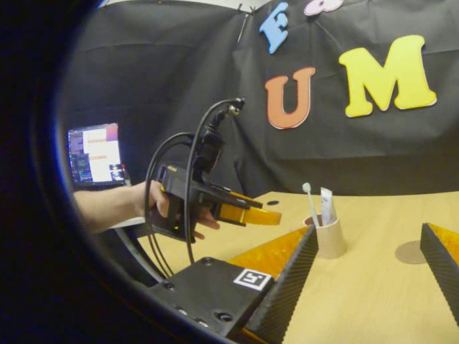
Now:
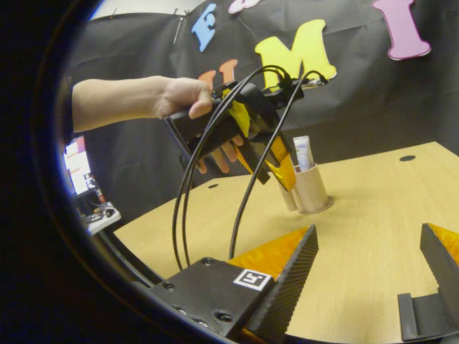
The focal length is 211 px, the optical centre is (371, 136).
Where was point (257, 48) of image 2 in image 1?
[341, 59]
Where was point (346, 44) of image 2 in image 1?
[448, 69]
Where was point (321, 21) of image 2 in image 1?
[420, 38]
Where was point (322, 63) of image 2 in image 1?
[420, 87]
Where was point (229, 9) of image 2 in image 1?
[305, 10]
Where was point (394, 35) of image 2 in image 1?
out of view
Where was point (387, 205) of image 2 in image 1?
out of view
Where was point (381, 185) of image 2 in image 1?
out of view
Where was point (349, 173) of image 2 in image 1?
[451, 218]
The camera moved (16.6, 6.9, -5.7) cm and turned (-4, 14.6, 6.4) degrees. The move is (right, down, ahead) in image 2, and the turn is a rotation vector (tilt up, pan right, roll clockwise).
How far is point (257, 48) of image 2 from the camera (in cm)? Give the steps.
Match in image 1: (341, 59)
Lens distortion: too large to triangulate
Estimated depth ≈ 83.2 cm
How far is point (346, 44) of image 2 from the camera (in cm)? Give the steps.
Match in image 1: (448, 69)
Lens distortion: too large to triangulate
Estimated depth ≈ 75.9 cm
